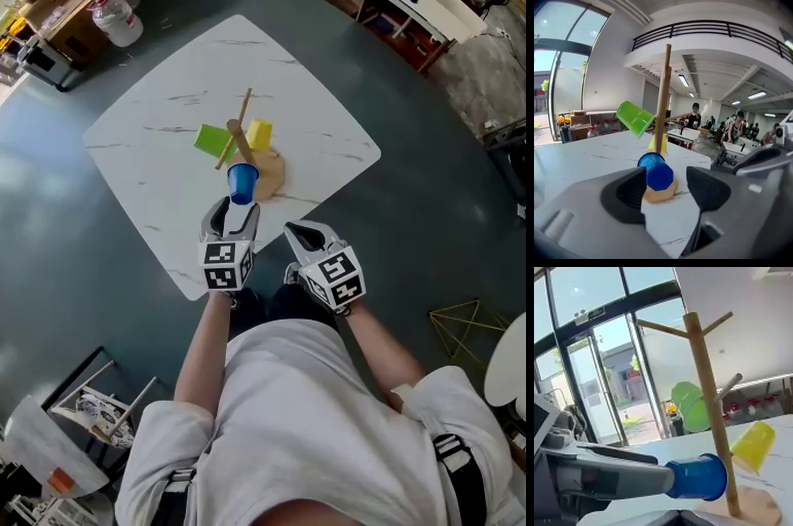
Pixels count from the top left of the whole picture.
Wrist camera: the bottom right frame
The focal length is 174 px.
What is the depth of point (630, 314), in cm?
285.8
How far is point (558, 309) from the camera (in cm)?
285.7
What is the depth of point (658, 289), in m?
2.66
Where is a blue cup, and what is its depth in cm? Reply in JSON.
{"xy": [699, 479], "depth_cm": 19.2}
